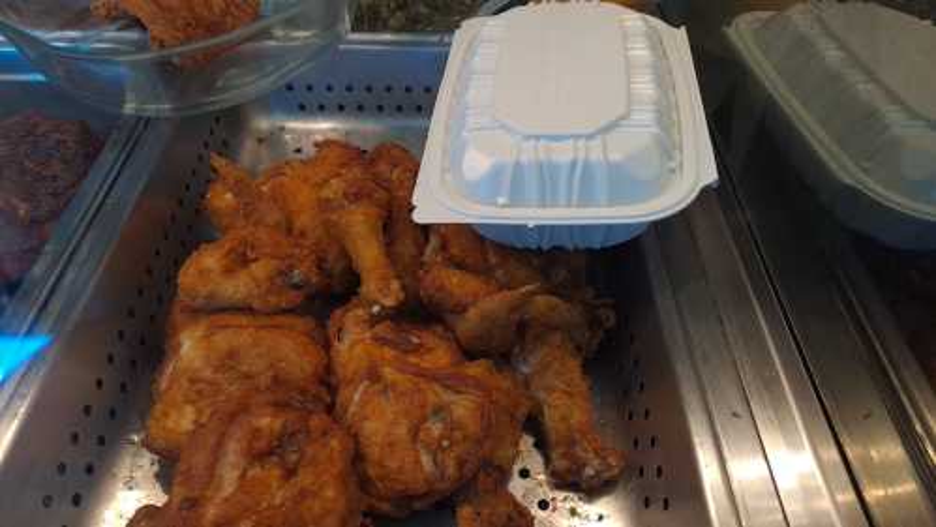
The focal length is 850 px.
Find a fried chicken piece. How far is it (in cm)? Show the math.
Pixel: (529, 336)
Opposite edges: (451, 225), (618, 475)
Apparent span = sqrt((618 - 451)**2 + (475 - 225)**2) = 301 px
Physical span ~ 13.5 cm
Depth = focal length * physical span / apparent span = 850 * 13.5 / 301 = 38.1 cm
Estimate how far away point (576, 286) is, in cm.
40.2
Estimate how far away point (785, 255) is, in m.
0.390
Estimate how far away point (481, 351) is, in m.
0.391
